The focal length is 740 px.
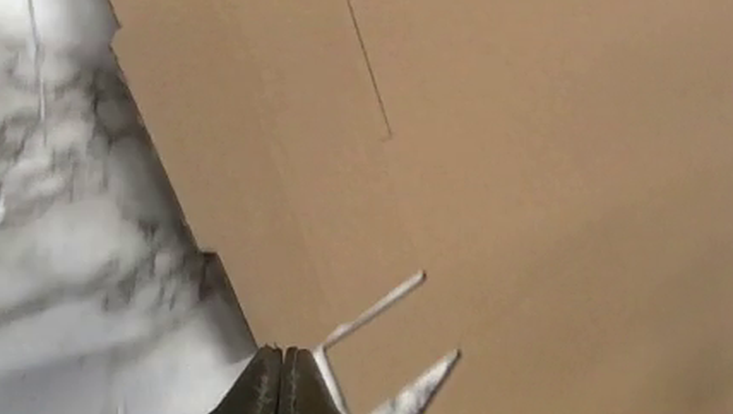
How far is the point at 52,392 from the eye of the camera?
0.154m

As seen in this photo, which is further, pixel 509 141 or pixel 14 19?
pixel 509 141

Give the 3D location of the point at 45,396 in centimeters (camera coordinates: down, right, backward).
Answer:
(4.1, -6.9, -15.3)

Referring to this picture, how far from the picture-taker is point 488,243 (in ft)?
0.770

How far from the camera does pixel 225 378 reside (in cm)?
18.0

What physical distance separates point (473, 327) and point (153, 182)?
11.3cm

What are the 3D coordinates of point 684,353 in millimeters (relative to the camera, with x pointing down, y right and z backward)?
(60, 130, -307)

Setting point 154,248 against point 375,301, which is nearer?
point 154,248

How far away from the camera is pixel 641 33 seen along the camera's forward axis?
0.911 ft

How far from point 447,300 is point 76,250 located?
0.112 meters

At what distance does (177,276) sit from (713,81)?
0.239 m

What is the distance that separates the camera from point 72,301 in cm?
15.6

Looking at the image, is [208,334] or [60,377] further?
[208,334]

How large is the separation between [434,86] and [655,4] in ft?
0.374

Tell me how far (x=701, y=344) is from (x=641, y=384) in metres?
0.044

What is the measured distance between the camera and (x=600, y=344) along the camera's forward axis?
272 mm

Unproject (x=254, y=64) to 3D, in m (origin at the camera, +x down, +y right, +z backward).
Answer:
(-0.034, -0.027, -0.182)

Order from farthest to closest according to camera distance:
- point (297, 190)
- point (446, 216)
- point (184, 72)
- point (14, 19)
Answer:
point (446, 216) → point (297, 190) → point (184, 72) → point (14, 19)

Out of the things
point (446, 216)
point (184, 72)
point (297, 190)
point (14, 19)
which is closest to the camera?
point (14, 19)

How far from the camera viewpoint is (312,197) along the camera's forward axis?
0.193 meters

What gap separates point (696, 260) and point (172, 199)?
0.749 ft

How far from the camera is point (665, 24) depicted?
0.286 m

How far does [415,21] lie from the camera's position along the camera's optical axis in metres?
0.212
